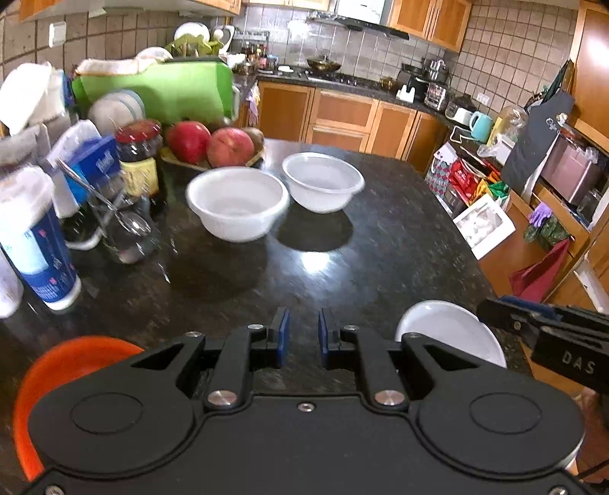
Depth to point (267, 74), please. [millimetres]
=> 2109 millimetres.
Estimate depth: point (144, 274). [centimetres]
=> 30.3 centimetres.
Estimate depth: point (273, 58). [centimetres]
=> 223.9 centimetres.
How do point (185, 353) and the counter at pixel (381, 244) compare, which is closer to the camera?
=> Point (185, 353).
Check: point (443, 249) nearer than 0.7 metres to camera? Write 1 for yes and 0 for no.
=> 1
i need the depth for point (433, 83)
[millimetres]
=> 2217 millimetres.
